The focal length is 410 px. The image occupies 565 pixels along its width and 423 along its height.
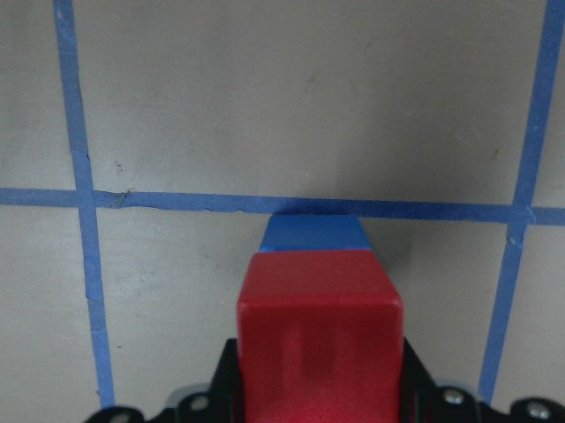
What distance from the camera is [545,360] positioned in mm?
241

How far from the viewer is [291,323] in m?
0.125

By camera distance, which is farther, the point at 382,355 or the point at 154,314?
the point at 154,314

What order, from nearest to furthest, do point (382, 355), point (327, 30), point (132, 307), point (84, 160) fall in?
point (382, 355)
point (327, 30)
point (84, 160)
point (132, 307)

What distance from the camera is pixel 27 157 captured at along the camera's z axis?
0.223 metres

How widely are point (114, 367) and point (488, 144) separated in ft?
0.833

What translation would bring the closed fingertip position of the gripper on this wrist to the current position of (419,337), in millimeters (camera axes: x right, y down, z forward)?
(68, 17, 81)

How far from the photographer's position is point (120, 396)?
0.264 m

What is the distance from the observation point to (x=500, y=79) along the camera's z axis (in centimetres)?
20.0

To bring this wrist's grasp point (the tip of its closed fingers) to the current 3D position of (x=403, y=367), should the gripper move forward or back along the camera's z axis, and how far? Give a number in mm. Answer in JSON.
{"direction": "back", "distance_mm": 30}

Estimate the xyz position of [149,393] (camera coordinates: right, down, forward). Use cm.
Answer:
(-8.6, 11.7, 26.2)

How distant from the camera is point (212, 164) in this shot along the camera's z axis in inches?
8.63

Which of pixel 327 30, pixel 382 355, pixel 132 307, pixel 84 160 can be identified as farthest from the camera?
pixel 132 307

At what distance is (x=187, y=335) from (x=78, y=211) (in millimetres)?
96

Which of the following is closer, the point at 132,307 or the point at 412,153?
the point at 412,153

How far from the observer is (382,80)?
0.667 feet

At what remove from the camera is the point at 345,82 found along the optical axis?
0.670 feet

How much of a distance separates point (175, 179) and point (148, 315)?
0.086 metres

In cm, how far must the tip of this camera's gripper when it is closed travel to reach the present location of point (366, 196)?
9.4

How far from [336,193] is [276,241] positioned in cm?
5.4

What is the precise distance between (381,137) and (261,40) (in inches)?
3.03

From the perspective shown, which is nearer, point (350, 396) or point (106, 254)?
point (350, 396)

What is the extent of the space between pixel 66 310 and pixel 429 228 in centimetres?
21.8

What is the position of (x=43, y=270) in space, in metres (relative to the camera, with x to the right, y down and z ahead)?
(-0.142, 0.035, 0.242)

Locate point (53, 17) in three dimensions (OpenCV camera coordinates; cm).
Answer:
(-11.5, -9.7, 20.3)

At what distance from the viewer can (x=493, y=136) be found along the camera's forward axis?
20.8 centimetres

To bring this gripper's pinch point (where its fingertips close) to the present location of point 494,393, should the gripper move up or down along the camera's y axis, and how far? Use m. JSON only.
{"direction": "down", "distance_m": 0.053}
